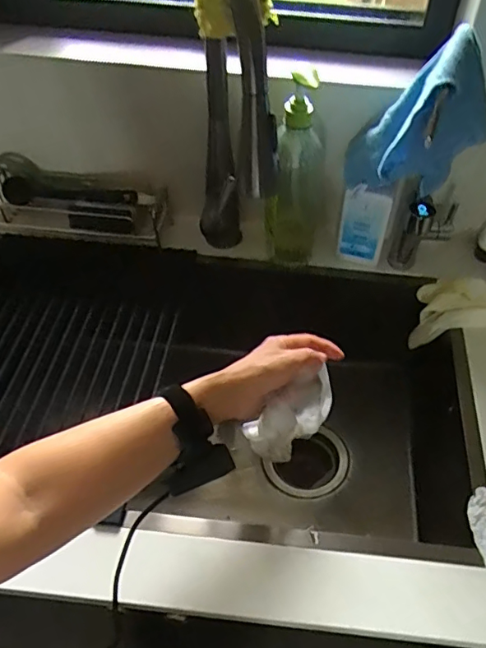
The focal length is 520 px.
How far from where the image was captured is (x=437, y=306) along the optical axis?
78.1 cm

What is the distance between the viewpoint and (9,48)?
816 millimetres

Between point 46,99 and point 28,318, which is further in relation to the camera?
point 46,99

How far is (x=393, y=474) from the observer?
943mm

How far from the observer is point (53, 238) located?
89.3 centimetres

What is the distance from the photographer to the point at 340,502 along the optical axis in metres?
0.996

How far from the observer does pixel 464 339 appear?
741 millimetres

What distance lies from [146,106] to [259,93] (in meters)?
0.466

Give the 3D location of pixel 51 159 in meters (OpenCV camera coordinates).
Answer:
(-0.378, -0.321, 1.096)

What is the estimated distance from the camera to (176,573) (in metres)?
0.512

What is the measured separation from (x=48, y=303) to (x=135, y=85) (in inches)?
14.59

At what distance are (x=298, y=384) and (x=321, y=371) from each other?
0.122 feet

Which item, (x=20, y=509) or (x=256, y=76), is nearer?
(x=20, y=509)

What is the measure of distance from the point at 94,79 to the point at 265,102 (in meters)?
0.407

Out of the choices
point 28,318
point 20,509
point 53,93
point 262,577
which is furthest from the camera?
point 53,93

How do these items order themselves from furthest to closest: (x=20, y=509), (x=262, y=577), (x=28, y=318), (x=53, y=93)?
1. (x=53, y=93)
2. (x=28, y=318)
3. (x=262, y=577)
4. (x=20, y=509)

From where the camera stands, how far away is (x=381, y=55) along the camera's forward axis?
81.8 centimetres

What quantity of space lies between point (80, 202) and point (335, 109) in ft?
1.342

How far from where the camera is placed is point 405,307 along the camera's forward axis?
0.872 meters

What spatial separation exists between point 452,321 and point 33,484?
0.613 metres

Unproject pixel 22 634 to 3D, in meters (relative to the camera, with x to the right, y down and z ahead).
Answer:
(-0.503, 0.710, 1.138)

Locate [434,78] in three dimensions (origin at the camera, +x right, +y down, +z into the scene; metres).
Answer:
(0.193, -0.243, 0.539)

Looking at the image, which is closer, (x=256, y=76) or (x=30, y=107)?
(x=256, y=76)
